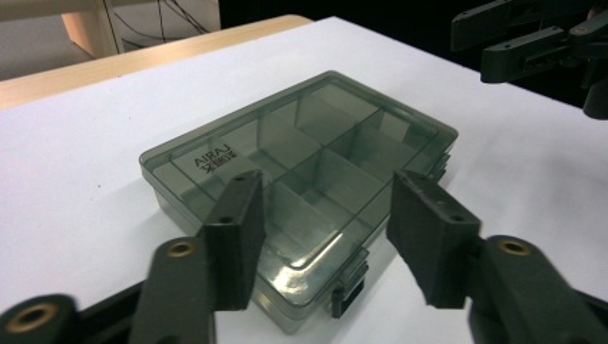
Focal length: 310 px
<question>Estimate depth: the spot at pixel (x=145, y=45). [centimeters] Leave out the unit.</question>
<answer>171.8</answer>
<question>What's the depth to the spot at pixel (x=483, y=202) in centimeters? Leave out the unit.</question>
<answer>26.2</answer>
<question>Let me know the depth of the spot at pixel (x=321, y=324). [centimeters] Leave out the unit.</question>
<answer>17.3</answer>
<question>Work out how far the spot at pixel (x=413, y=208) is from the spot at pixel (x=321, y=324). [centimeters] Leave out the unit.</question>
<answer>11.6</answer>
